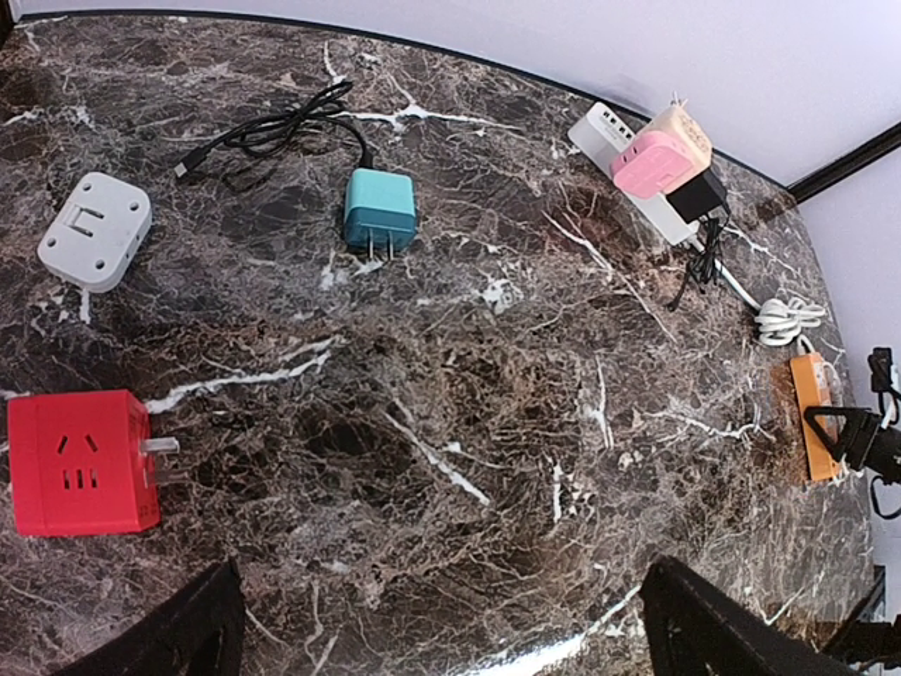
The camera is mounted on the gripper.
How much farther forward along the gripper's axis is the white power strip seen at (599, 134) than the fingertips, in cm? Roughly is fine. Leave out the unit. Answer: 39
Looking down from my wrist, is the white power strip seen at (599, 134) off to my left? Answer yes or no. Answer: No
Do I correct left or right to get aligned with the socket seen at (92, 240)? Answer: left
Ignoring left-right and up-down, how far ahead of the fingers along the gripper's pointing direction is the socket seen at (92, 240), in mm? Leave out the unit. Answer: 157
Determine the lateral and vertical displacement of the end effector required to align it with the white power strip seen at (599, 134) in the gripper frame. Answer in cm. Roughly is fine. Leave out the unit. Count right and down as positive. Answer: 14, -10
